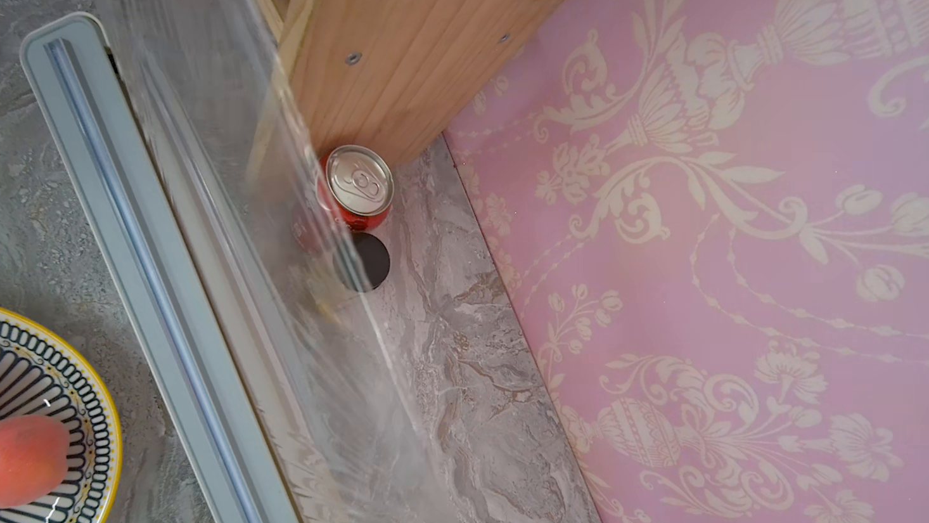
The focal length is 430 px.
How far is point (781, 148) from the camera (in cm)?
30.0
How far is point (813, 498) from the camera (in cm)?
36.3
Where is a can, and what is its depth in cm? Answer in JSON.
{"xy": [359, 184], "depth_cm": 33.1}
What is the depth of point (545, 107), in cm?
42.8
